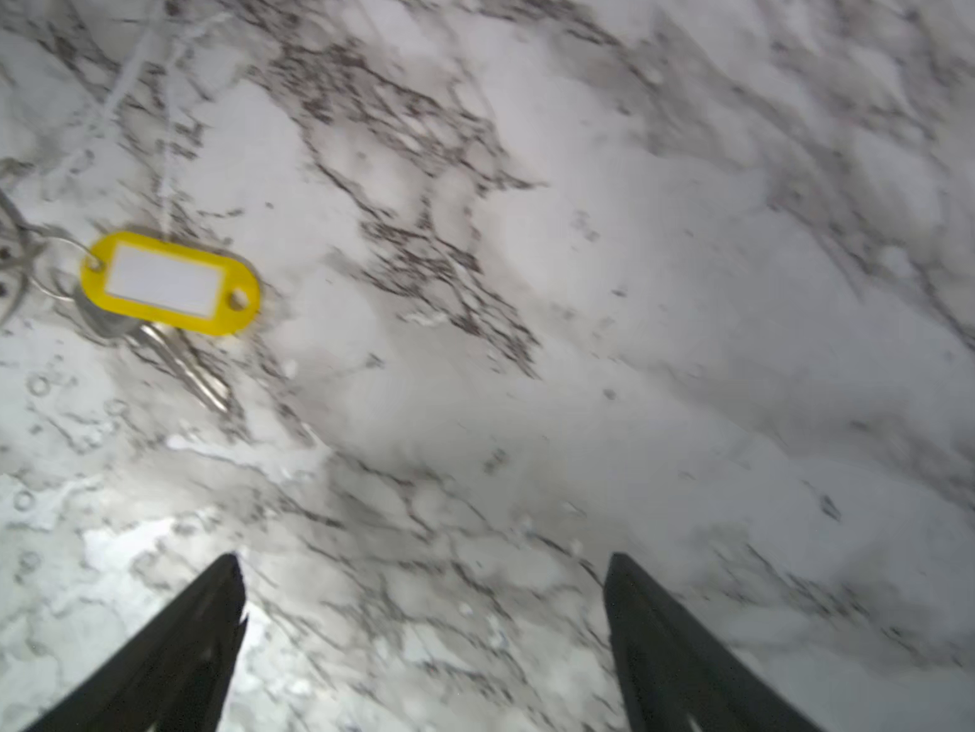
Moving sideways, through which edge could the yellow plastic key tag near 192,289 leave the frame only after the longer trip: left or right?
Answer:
right
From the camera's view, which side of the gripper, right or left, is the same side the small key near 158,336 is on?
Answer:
left
